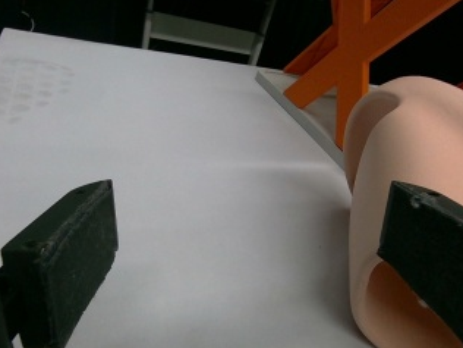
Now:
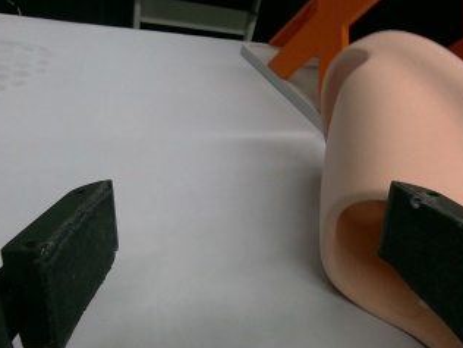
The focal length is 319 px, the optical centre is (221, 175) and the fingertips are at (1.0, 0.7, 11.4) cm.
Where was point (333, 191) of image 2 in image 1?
[365, 235]
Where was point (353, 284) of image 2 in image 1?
[383, 334]
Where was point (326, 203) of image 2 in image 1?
[357, 246]
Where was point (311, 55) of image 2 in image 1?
[330, 86]
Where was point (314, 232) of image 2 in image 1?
[338, 273]
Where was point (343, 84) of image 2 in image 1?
[374, 128]
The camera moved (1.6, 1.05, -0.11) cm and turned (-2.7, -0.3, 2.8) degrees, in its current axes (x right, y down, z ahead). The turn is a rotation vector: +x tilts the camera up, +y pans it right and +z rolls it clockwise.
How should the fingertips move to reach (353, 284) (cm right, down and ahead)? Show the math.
Same point in image 1: (383, 334)
Lens distortion: small
Without the rotation = (383, 334) rotated by (2.7, 0.3, -2.8) degrees = (389, 308)
Shift in x = 389 - 353 = 36 px
Pixels from centre = 389 - 221 = 168 px
Depth = (focal length * move right - pixels from centre * move ahead) / shift = (319 * 1.6 - 168 * (-0.11)) / 36 = (510.4 - (-18.48)) / 36 = 528.88 / 36 = 14.7 cm
Right of the camera = (x - centre x) * depth / focal length = (353 - 221) * 14.7 / 319 = 6.1 cm
Down from the camera = (y - centre y) * depth / focal length = (284 - 175) * 14.7 / 319 = 5.0 cm
From the fingertips = (right, down, depth) - fingertips = (6.1, 5.0, 14.7) - (1.0, 0.7, 11.4) = (5.1, 4.3, 3.3) cm
Would the fingertips close on that exact spot? no
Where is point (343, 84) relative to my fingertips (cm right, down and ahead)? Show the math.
Same point in image 1: (374, 128)
Lens distortion: small
Without the rotation = (374, 128) rotated by (2.7, 0.3, -2.8) degrees = (375, 105)
Shift in x = 375 - 343 = 32 px
Pixels from centre = 375 - 221 = 154 px
Depth = (focal length * move right - pixels from centre * move ahead) / shift = (319 * 1.6 - 154 * (-0.11)) / 32 = (510.4 - (-16.94)) / 32 = 527.34 / 32 = 16.5 cm
Right of the camera = (x - centre x) * depth / focal length = (343 - 221) * 16.5 / 319 = 6.3 cm
Down from the camera = (y - centre y) * depth / focal length = (84 - 175) * 16.5 / 319 = -4.7 cm
From the fingertips = (right, down, depth) - fingertips = (6.3, -4.7, 16.5) - (1.0, 0.7, 11.4) = (5.3, -5.4, 5.1) cm
Would the fingertips close on that exact spot? no
